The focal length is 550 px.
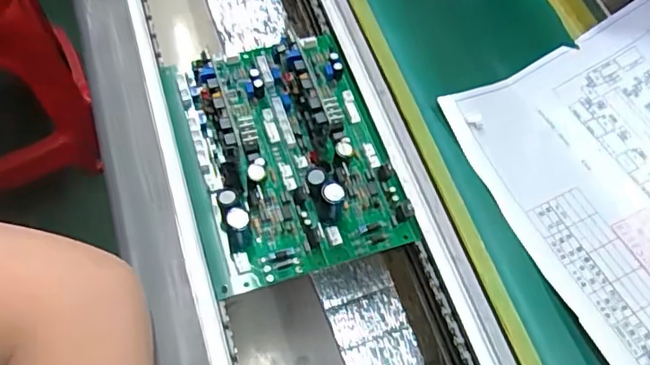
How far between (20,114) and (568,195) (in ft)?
3.220

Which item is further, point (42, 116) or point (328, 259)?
point (42, 116)

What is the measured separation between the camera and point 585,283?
341mm

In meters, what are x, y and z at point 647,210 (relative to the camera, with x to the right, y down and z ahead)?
(0.210, 0.018, 0.360)

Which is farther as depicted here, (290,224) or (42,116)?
(42,116)

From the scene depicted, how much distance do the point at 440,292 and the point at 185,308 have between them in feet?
0.512

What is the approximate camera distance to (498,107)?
40.5 cm

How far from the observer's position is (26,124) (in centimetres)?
102.9

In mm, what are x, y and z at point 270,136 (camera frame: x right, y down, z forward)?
(-37, -32, 381)

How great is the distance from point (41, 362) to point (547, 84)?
0.369 metres

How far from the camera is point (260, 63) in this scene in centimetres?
40.9

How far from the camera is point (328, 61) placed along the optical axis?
1.351ft

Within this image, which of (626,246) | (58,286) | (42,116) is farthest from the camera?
(42,116)

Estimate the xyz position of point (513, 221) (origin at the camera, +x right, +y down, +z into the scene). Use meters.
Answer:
(0.124, 0.026, 0.365)

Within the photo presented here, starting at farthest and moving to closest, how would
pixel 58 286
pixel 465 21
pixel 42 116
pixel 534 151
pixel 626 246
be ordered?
pixel 42 116 → pixel 465 21 → pixel 534 151 → pixel 626 246 → pixel 58 286

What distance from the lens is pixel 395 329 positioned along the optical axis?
431 millimetres

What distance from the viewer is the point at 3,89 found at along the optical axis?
0.991 metres

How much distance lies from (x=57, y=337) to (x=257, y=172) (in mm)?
146

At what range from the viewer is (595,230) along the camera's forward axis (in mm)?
359

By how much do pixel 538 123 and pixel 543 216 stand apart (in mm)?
74

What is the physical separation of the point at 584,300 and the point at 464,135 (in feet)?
0.431

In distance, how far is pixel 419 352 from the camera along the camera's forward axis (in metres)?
0.423

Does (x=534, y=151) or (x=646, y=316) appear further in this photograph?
(x=534, y=151)
